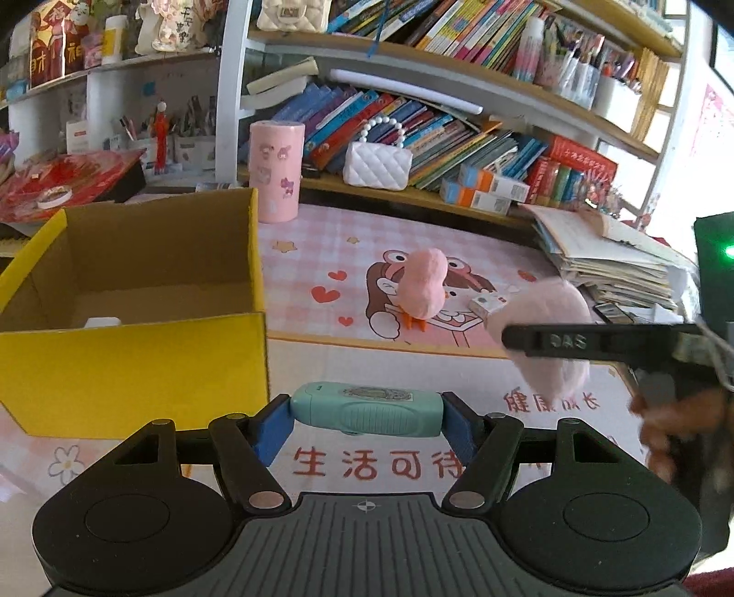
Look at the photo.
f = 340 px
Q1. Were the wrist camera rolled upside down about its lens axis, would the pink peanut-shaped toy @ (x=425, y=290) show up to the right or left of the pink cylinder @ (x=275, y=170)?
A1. left

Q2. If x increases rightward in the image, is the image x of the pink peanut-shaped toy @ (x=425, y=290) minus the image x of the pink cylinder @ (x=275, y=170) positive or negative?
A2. positive

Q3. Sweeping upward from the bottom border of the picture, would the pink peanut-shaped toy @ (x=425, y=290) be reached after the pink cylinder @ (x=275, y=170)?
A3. no

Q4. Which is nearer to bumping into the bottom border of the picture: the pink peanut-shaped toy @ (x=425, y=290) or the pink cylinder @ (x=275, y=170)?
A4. the pink peanut-shaped toy

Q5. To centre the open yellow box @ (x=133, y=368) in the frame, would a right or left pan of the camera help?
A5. left

